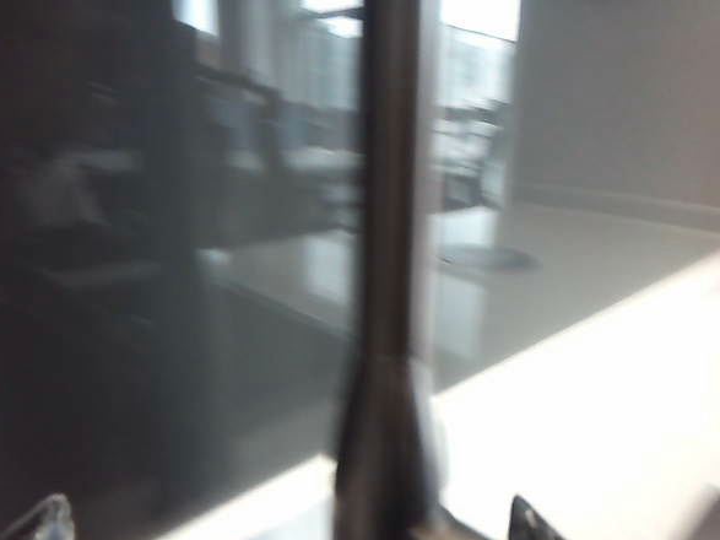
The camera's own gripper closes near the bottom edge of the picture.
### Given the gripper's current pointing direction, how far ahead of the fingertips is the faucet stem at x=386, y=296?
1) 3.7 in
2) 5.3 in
1

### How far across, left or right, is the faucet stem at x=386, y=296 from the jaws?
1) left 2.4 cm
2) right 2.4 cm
2

